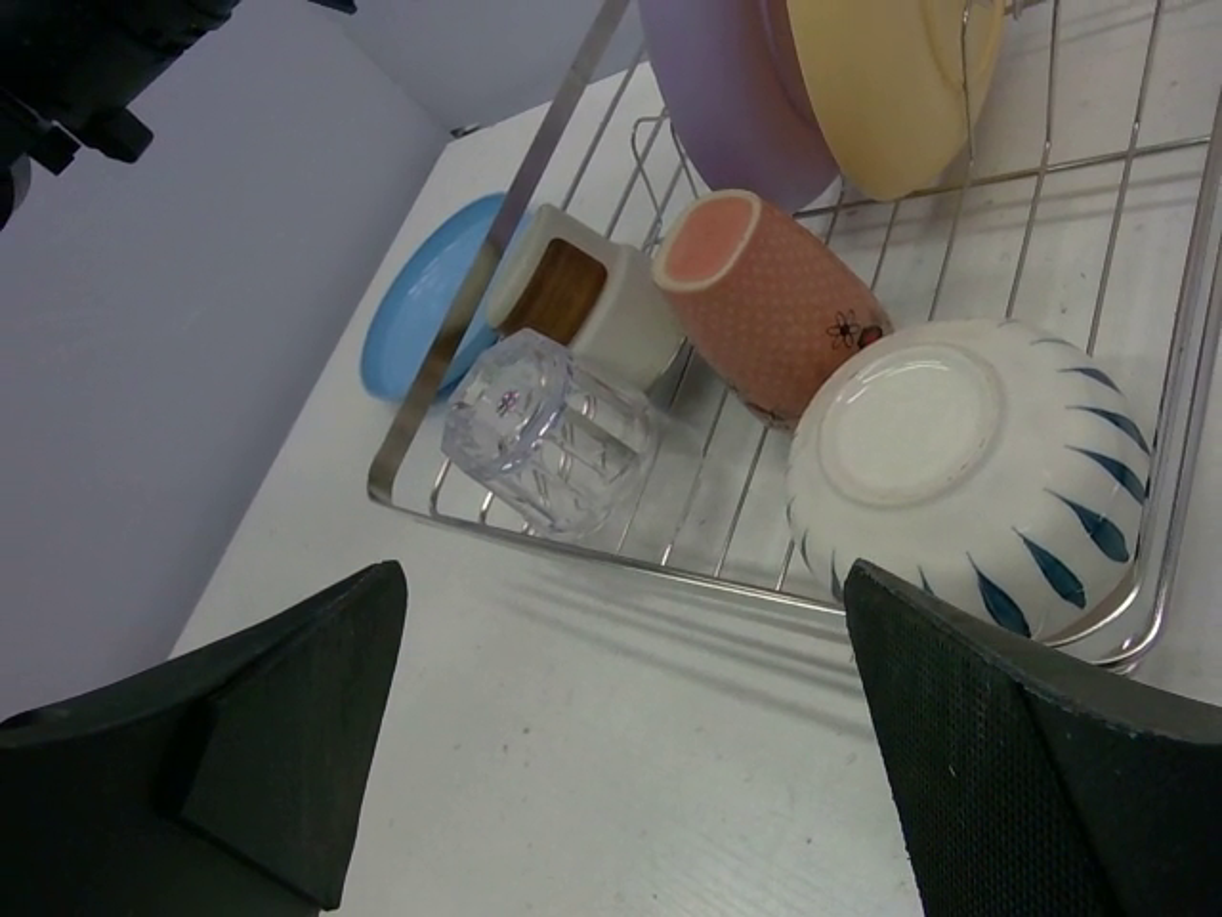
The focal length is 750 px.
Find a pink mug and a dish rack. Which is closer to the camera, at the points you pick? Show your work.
Pink mug: pixel (770, 306), depth ≈ 25.5 cm
Dish rack: pixel (1058, 234), depth ≈ 30.5 cm
Comparison: 25.5 < 30.5
Closer to the camera: pink mug
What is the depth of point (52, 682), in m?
0.663
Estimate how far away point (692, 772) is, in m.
0.302
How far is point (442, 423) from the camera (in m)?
0.563
